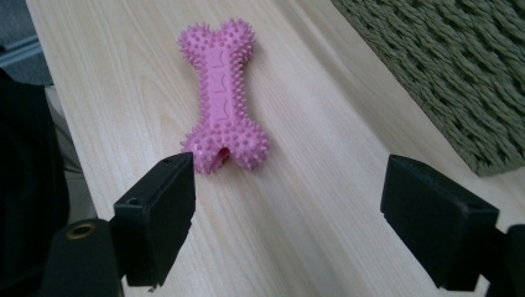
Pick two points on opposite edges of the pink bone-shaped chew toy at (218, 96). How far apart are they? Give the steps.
Actual size: about 9.6 cm
Opposite edges: (210, 30), (226, 158)
Size in pixels = sqrt((226 - 210)^2 + (158 - 30)^2) = 129 px
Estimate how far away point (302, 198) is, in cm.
18.3
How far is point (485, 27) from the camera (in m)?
0.138
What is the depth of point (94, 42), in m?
0.236
